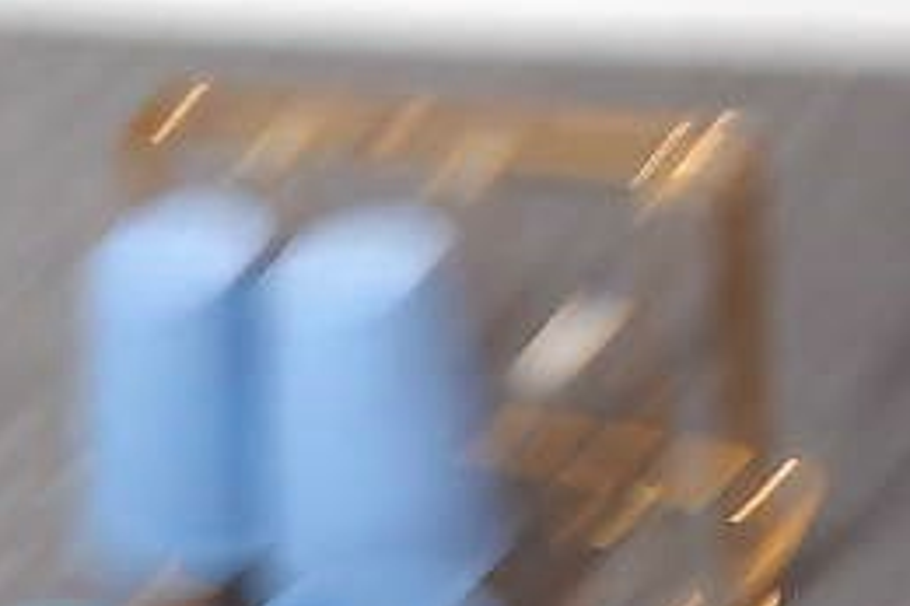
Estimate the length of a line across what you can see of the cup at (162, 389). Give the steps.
Real size ≈ 6.3 cm
Edge pixels: (82, 387), (257, 393)
Apparent size = √((257 − 82)² + (393 − 387)²) = 175 px
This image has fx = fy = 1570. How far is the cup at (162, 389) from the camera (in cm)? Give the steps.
Distance = focal length × real size / apparent size = 1570 × 6.3 / 175 = 56.5 cm
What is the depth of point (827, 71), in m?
0.837
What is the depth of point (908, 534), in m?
0.559
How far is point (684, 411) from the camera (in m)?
0.639
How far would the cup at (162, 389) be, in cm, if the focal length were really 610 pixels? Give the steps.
Distance = focal length × real size / apparent size = 610 × 6.3 / 175 = 22.0 cm
